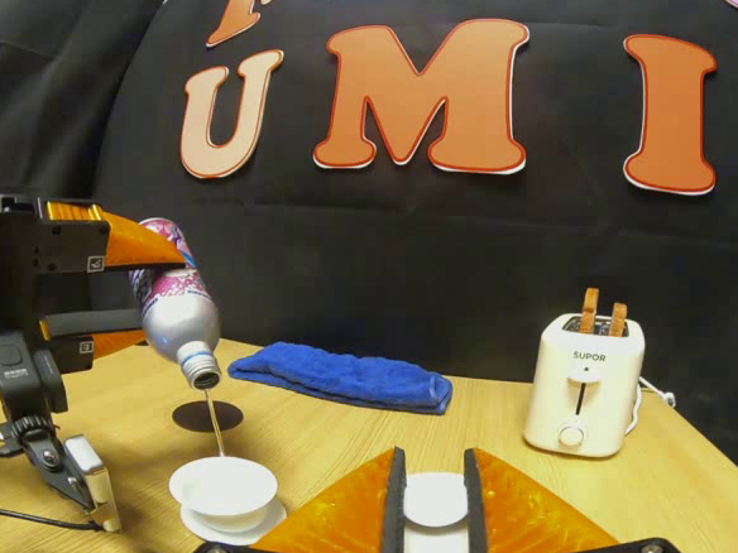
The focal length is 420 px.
Query: Is the wooden worktop located at (703, 519) nearer to the point the photo was taken from than the blue towel located at (344, 375)?
a: Yes
b: No
Result: a
Query: Say how far the wooden worktop located at (703, 519) is from the blue towel located at (344, 375).
a: 538 mm
b: 359 mm
c: 806 mm
Result: a
Query: Ranking the dark round coaster located at (200, 419) and pixel (137, 96) by distance from the camera, which comes out farther?
a: the dark round coaster located at (200, 419)
b: pixel (137, 96)
Result: b
Query: Give the depth of pixel (655, 100) relative to the camera.
a: 96 mm
b: 199 mm
c: 412 mm
Result: c
